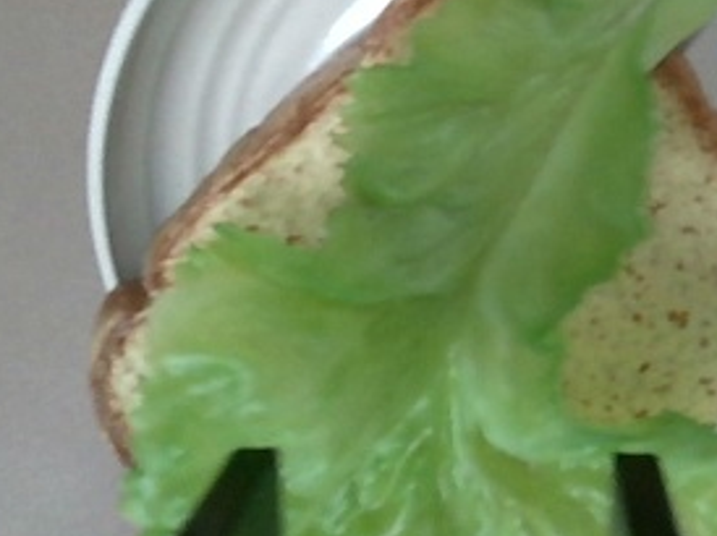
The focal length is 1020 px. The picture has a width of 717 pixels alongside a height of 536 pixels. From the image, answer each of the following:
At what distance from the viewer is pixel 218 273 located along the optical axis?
17.7 cm

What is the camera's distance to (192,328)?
0.575 ft

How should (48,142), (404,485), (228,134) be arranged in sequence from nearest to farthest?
(404,485), (228,134), (48,142)

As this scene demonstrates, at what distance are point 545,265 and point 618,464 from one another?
31mm

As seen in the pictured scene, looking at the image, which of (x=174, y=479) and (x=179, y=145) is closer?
(x=174, y=479)

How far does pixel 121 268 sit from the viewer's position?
22.1cm

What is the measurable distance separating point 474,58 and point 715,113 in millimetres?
51

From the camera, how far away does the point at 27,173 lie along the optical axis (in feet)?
0.829

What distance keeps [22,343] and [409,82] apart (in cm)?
16.3

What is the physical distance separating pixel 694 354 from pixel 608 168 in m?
0.063

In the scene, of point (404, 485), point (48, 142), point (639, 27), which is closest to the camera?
point (639, 27)

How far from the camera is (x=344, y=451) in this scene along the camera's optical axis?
170 millimetres

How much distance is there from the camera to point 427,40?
16.3 centimetres

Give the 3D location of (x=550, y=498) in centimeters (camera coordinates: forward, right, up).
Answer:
(16.8, 3.2, -3.7)

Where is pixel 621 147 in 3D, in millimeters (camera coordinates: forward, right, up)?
(153, 41, 19)

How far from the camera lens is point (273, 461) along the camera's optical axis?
161mm

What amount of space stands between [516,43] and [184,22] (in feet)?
0.222

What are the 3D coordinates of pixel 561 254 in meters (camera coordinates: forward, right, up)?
(0.155, 0.031, 0.002)

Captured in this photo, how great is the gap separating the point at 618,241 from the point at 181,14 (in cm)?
9.3

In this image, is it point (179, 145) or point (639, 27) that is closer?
point (639, 27)

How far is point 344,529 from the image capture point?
175mm

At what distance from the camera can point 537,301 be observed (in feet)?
0.511

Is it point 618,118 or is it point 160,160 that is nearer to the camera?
point 618,118
